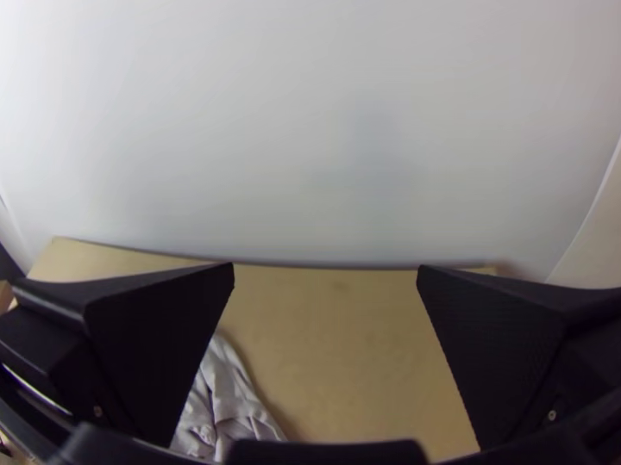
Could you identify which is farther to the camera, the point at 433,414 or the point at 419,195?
the point at 419,195

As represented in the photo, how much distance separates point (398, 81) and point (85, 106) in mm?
547

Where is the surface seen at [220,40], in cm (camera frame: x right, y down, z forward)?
(-12.6, -25.3, 32.4)

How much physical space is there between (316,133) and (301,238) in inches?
8.77

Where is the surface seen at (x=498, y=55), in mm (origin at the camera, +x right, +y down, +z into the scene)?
(258, -237, 292)

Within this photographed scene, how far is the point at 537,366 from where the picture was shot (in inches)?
1.72

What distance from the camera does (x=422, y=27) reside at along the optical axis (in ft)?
0.944

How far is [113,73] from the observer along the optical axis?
14.00 inches

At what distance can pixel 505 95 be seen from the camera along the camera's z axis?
330 millimetres

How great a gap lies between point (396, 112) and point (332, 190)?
168 millimetres

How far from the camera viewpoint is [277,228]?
0.558m

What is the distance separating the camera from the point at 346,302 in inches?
20.08

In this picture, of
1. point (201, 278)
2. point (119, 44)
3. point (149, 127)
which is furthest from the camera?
point (149, 127)

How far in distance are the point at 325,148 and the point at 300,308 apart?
275 mm

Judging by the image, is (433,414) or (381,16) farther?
(433,414)

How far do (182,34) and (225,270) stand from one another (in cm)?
38.7

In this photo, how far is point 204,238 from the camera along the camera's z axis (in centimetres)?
60.1

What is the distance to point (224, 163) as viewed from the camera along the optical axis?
466 mm

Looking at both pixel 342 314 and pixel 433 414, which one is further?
pixel 342 314

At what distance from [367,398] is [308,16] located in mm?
529

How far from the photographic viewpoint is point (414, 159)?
0.428m

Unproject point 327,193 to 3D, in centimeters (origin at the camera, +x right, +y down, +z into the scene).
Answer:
(2.8, -6.5, 49.0)

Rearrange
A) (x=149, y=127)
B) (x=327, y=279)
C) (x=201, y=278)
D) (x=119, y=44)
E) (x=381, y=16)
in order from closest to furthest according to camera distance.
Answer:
1. (x=201, y=278)
2. (x=381, y=16)
3. (x=119, y=44)
4. (x=149, y=127)
5. (x=327, y=279)
